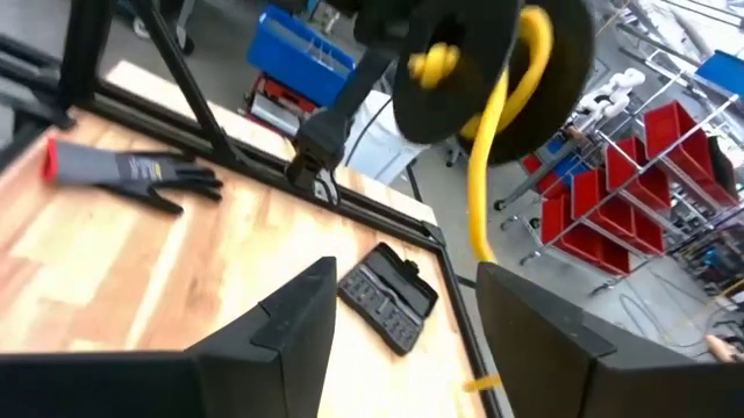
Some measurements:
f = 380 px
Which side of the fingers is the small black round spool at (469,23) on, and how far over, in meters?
right by 0.020

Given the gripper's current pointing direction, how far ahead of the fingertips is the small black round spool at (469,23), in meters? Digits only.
0.038

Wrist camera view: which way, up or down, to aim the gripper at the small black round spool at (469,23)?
up

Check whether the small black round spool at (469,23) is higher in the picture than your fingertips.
yes

